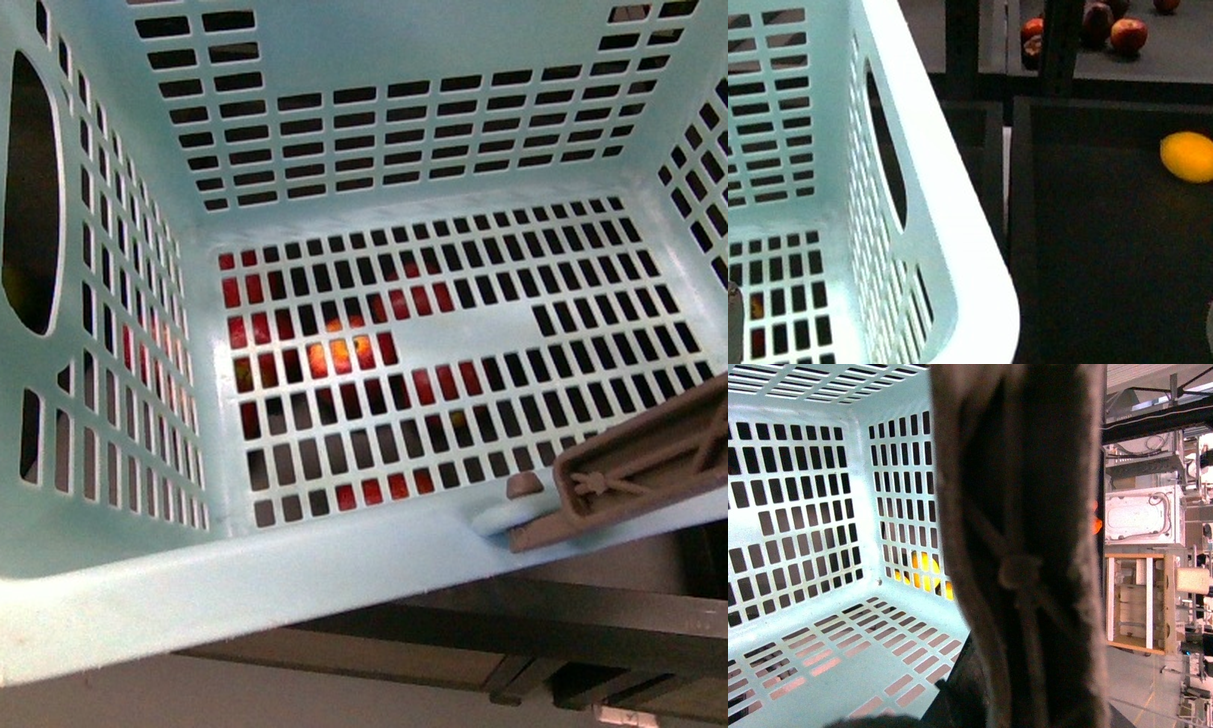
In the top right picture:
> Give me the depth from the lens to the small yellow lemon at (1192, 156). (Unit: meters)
0.82 m
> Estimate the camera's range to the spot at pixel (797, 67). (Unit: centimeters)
34 cm
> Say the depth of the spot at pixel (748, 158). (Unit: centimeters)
37 cm
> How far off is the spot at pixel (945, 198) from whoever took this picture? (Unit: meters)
0.20 m
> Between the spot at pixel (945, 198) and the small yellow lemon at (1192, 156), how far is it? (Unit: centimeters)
70 cm
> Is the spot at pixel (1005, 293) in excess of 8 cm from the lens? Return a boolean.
true
